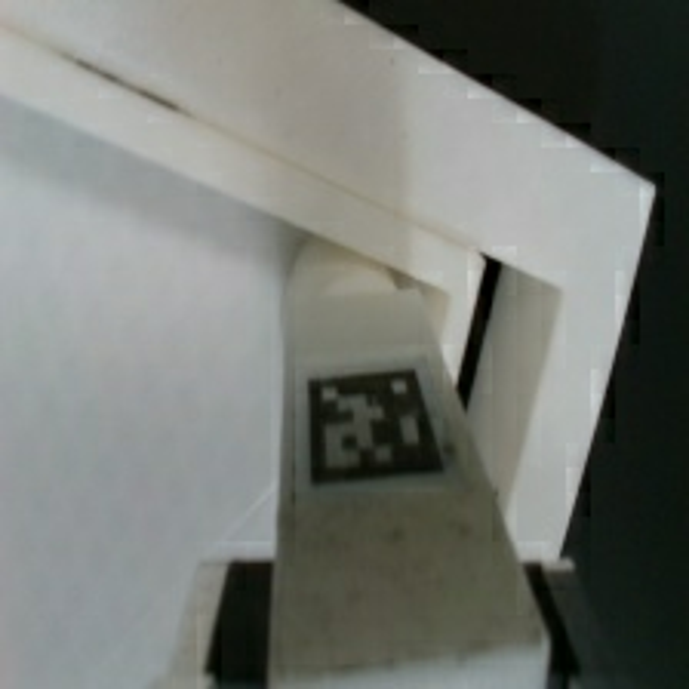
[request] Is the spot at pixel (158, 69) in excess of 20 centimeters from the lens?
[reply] nope
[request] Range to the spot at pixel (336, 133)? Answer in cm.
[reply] 10.6
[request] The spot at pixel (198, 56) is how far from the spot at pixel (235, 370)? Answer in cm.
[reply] 5.7
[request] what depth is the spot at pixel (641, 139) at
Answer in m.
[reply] 0.152
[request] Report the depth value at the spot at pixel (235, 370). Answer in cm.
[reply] 14.2
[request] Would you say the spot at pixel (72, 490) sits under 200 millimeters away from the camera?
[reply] yep
